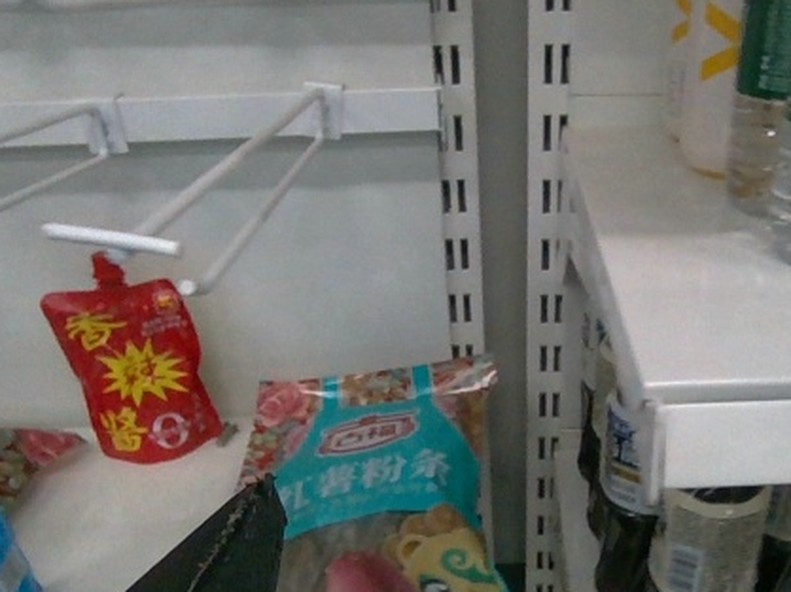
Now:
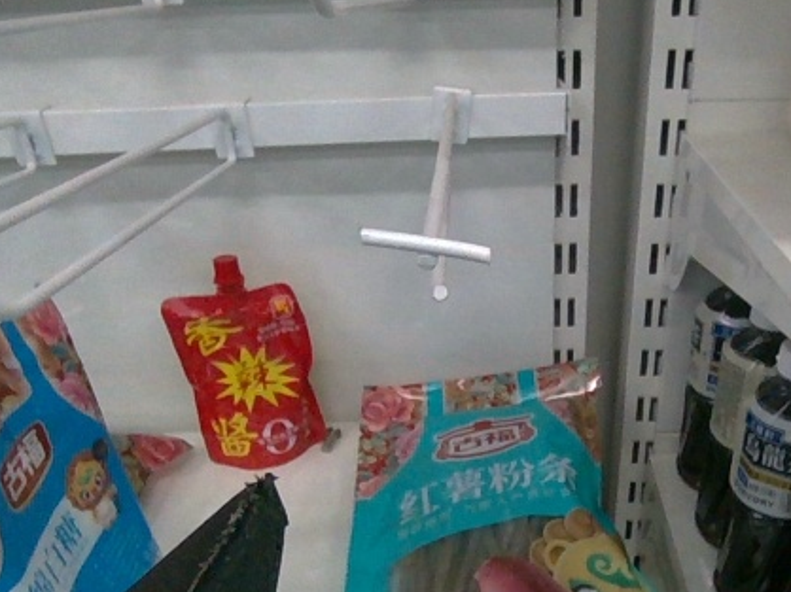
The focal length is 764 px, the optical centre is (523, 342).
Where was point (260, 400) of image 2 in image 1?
[148, 394]
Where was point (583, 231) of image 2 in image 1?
[474, 227]
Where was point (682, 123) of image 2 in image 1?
[563, 119]
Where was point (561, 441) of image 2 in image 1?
[439, 437]
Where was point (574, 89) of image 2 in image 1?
[452, 85]
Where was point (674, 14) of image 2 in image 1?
[548, 8]
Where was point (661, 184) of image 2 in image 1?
[547, 179]
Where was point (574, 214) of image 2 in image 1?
[463, 210]
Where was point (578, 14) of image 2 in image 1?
[452, 9]
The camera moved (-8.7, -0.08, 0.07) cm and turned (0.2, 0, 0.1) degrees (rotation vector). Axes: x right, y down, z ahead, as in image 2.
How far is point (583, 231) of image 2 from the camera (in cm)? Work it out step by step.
In image 1: (474, 227)
Lens distortion: small
Without the rotation = (474, 227) rotated by (-0.2, 0, -0.1) degrees = (474, 230)
Parallax in x = 474 − 583 = -109 px
Pixels from centre = 474 − 523 = -49 px
Depth = (focal length × move right − pixels from centre × move ahead) / parallax = (764 × (-8.7) − (-49) × 0.07) / (-109) = (-6646.8 − (-3.43)) / (-109) = -6643.37 / (-109) = 60.9 cm
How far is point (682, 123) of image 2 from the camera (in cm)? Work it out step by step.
In image 1: (563, 119)
Lens distortion: small
Without the rotation = (563, 119) rotated by (-0.2, 0, -0.1) degrees = (563, 122)
Parallax in x = 563 − 682 = -119 px
Pixels from centre = 563 − 523 = 40 px
Depth = (focal length × move right − pixels from centre × move ahead) / parallax = (764 × (-8.7) − 40 × 0.07) / (-119) = (-6646.8 − 2.8) / (-119) = -6649.6 / (-119) = 55.9 cm
